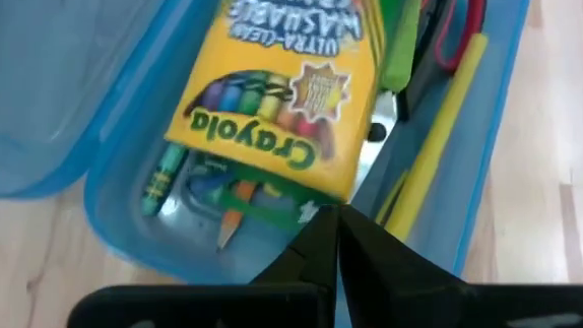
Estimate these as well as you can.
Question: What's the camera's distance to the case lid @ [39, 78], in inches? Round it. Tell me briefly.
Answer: The camera is separated from the case lid @ [39, 78] by 6 inches.

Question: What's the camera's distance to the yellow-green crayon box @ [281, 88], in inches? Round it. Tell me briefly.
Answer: The camera is separated from the yellow-green crayon box @ [281, 88] by 5 inches.

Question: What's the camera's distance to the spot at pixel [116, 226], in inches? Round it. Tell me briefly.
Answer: The camera is separated from the spot at pixel [116, 226] by 6 inches.

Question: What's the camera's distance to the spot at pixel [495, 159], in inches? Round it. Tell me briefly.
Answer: The camera is separated from the spot at pixel [495, 159] by 7 inches.

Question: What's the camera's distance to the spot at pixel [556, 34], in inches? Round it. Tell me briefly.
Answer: The camera is separated from the spot at pixel [556, 34] by 8 inches.

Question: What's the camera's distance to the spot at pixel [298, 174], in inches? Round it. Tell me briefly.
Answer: The camera is separated from the spot at pixel [298, 174] by 4 inches.

